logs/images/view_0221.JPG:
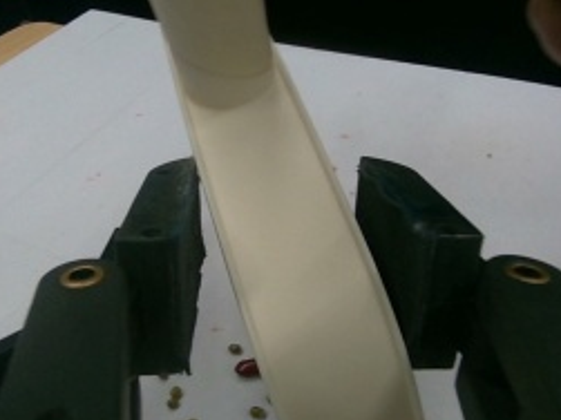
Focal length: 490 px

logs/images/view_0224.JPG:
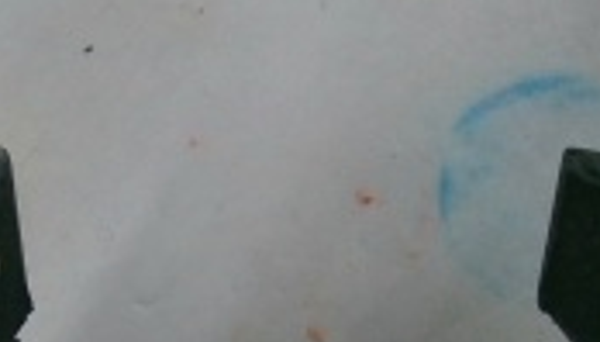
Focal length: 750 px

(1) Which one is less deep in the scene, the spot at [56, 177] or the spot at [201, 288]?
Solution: The spot at [201, 288].
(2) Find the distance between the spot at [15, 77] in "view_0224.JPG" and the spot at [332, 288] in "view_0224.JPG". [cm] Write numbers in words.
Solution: Ten centimetres.
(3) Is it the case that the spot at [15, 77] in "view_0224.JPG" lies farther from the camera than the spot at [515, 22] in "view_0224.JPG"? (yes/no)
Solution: Yes.
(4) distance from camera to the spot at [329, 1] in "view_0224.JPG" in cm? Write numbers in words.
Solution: Eighteen centimetres.
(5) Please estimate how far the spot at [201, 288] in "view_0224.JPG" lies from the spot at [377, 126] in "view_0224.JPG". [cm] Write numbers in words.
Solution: Five centimetres.
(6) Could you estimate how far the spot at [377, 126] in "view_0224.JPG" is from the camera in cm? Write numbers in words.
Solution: Sixteen centimetres.
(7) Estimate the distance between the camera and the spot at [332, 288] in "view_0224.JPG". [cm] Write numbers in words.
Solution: Fourteen centimetres.
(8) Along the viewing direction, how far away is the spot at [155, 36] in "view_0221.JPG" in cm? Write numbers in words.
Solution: Forty-seven centimetres.
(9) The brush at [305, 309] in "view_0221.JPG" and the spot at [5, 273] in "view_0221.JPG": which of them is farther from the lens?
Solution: The spot at [5, 273] in "view_0221.JPG".
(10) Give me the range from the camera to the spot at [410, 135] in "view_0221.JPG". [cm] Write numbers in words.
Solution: Thirty-four centimetres.
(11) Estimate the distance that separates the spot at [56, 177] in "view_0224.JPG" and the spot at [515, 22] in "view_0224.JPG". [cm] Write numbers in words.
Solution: Eleven centimetres.
